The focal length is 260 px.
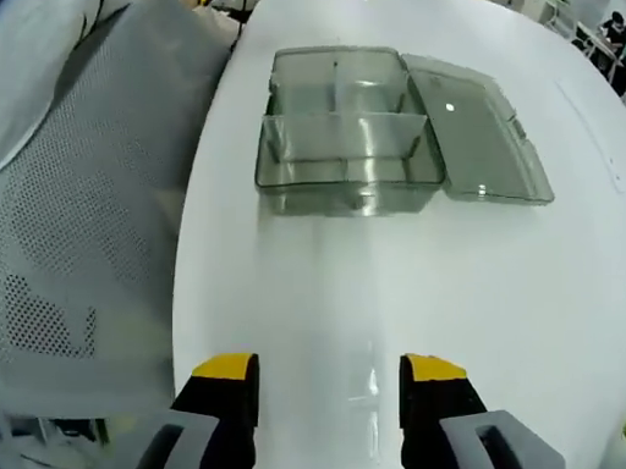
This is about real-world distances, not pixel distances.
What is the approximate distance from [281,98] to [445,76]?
0.17 m

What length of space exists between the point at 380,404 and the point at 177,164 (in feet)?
0.88

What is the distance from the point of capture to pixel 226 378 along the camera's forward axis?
0.08m

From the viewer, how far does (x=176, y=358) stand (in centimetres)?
15.5

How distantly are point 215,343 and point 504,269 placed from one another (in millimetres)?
221

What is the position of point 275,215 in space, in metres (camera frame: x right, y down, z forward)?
(-0.027, -0.014, 0.188)

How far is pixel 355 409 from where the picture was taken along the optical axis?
0.448 ft

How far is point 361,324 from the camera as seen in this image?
0.514ft

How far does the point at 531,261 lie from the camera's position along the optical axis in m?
0.16

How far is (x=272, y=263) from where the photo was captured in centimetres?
17.6

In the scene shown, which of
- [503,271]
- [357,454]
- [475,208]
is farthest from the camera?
[475,208]

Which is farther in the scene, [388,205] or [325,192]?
[388,205]

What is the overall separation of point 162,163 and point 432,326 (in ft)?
0.87

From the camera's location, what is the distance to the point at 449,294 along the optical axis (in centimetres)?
15.7

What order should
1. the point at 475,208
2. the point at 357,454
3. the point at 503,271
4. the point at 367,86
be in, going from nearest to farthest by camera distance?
the point at 357,454
the point at 503,271
the point at 475,208
the point at 367,86

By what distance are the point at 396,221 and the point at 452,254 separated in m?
0.05

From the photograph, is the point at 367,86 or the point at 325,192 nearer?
the point at 325,192

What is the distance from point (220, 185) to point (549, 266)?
11.58 inches

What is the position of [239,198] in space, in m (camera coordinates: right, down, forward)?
(-0.058, -0.028, 0.196)

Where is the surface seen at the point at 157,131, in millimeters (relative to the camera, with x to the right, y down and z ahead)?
(-154, -101, 206)

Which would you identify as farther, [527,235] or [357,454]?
[527,235]

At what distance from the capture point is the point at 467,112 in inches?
7.33

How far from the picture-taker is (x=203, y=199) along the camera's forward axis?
7.82 inches
